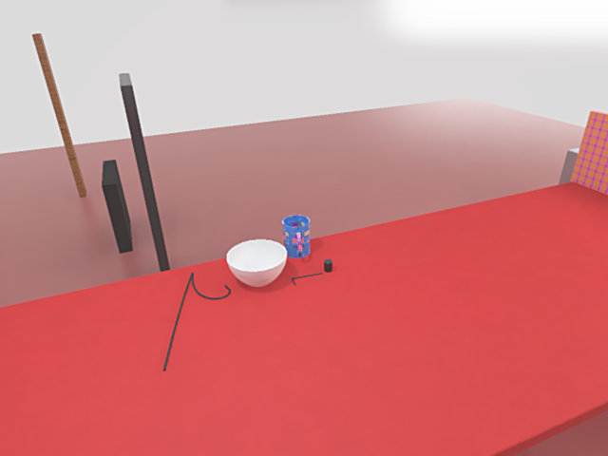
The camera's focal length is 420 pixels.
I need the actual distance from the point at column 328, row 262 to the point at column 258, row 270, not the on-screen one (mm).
187
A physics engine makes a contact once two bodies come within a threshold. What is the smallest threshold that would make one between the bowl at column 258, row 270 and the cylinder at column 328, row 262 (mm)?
105
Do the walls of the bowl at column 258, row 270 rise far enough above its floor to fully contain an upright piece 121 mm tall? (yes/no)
No.
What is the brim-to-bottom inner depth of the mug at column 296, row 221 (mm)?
93
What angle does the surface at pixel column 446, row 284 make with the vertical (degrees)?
90
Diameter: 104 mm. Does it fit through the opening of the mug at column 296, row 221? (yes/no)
No.
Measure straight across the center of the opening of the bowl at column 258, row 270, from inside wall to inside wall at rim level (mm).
148
